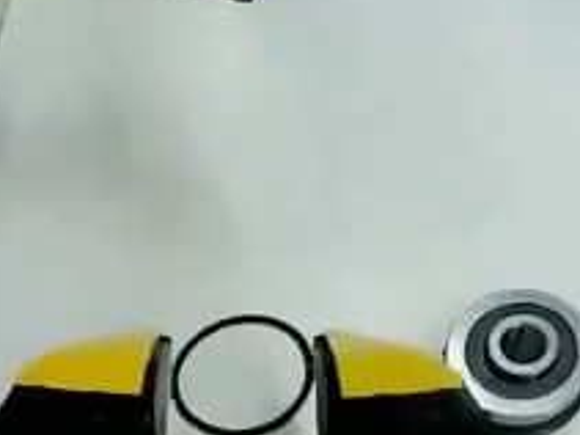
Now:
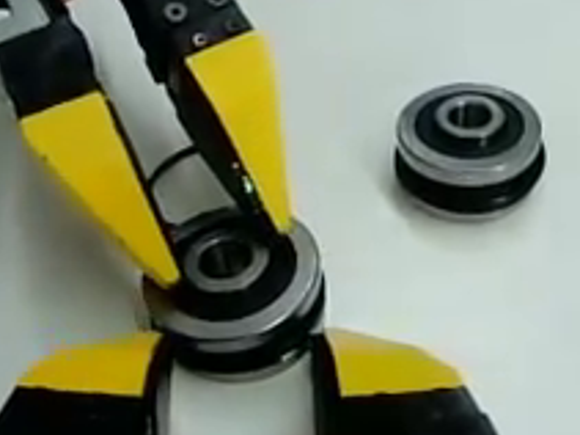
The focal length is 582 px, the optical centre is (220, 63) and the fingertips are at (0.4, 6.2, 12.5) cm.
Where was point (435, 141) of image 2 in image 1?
[488, 377]
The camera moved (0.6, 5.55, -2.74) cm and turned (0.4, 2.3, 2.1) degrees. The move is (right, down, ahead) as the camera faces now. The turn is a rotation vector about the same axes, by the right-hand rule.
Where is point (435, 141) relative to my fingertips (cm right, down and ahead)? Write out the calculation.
Same point in image 1: (488, 377)
Lens distortion: too large to triangulate
Depth by eye ≈ 14.9 cm
Right of the camera ≈ 5.8 cm
Down from the camera ≈ 2.1 cm
From the fingertips = (right, down, depth) - fingertips = (5.8, 2.1, 14.9) - (0.4, 6.2, 12.5) = (5.4, -4.1, 2.4) cm
Would closing now pinch that exact spot? no
